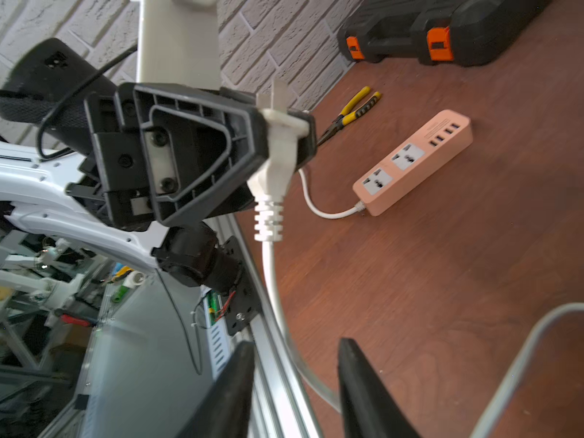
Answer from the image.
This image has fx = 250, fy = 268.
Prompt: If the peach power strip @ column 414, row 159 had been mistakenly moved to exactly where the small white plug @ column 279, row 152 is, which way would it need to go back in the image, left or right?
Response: right

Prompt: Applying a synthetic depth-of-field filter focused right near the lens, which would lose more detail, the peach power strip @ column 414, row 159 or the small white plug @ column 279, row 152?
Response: the peach power strip

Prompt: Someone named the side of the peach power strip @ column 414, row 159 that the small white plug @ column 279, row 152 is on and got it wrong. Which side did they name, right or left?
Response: right

